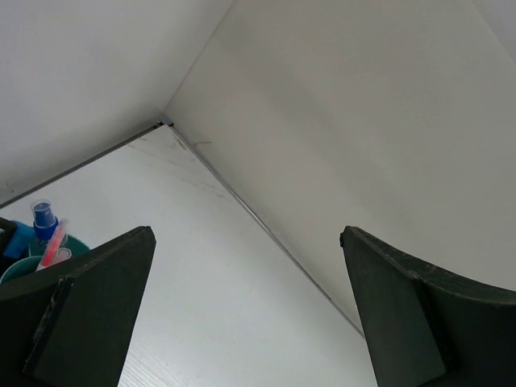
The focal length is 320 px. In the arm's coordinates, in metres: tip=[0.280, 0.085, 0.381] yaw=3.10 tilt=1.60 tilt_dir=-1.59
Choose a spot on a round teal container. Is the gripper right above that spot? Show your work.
Round teal container: pixel (24, 266)
Going straight down, the gripper lands at: (41, 372)
Offset right in the image ≈ -0.070 m
Offset up in the image ≈ 0.067 m
Image right, in the arm's axes = (cos(yaw), sin(yaw)) = (cos(3.10), sin(3.10)) = (-0.999, 0.042)
Image up, in the arm's axes = (-sin(yaw), cos(yaw)) = (-0.042, -0.999)
Move = offset right × image right + offset up × image up = -0.070 × (-0.999, 0.042) + 0.067 × (-0.042, -0.999) = (0.067, -0.070) m
New position = tip + move = (0.280, 0.085) + (0.067, -0.070) = (0.347, 0.015) m
Distance to move = √(0.067² + (-0.070)²) = 0.097 m
Lined up (within 0.02 m)? 0.097 ≥ 0.02, so no
